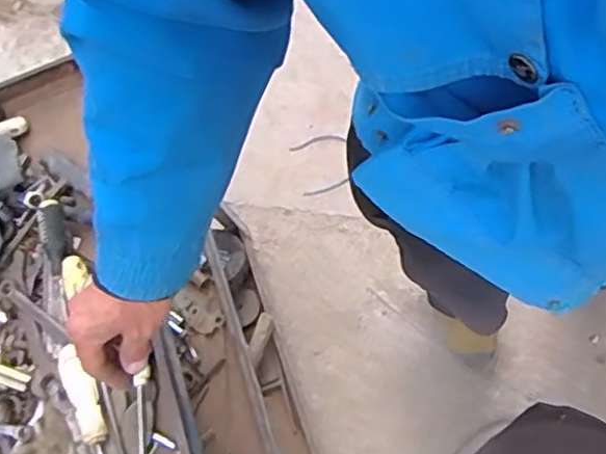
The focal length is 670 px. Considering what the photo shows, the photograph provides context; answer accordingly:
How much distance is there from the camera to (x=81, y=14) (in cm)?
44.7

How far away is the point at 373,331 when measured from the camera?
1394 millimetres

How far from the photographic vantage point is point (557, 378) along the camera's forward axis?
1.305 m

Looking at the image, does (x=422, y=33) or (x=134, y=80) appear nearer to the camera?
(x=422, y=33)

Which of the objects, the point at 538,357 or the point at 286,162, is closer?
the point at 538,357

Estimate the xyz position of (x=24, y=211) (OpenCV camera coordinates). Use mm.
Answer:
(-327, -21, 880)

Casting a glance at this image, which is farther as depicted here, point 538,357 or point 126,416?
point 538,357

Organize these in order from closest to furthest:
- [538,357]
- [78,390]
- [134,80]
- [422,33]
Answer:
[422,33], [134,80], [78,390], [538,357]

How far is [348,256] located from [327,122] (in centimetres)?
33.2

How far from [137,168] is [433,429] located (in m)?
1.000

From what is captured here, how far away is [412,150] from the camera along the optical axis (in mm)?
431

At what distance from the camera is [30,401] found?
0.784 m

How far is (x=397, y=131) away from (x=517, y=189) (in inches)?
3.53

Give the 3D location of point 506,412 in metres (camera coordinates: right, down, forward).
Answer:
(0.416, 0.374, 1.309)

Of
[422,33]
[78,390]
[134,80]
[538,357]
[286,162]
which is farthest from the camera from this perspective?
[286,162]

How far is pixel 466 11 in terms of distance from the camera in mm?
250

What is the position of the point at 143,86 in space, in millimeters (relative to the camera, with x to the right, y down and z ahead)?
(-102, -95, 474)

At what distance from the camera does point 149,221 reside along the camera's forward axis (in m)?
0.530

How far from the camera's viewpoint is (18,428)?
75.5cm

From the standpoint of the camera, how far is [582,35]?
0.224 meters

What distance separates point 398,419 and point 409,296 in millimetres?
251

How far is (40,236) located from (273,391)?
620 millimetres

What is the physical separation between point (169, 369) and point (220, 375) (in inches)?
13.18
